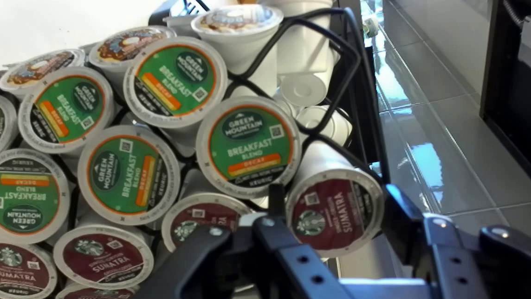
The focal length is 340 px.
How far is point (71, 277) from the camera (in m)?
0.20
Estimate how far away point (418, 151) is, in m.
0.84
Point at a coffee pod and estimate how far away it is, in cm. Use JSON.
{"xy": [335, 202], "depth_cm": 16.4}
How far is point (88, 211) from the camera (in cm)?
18.0
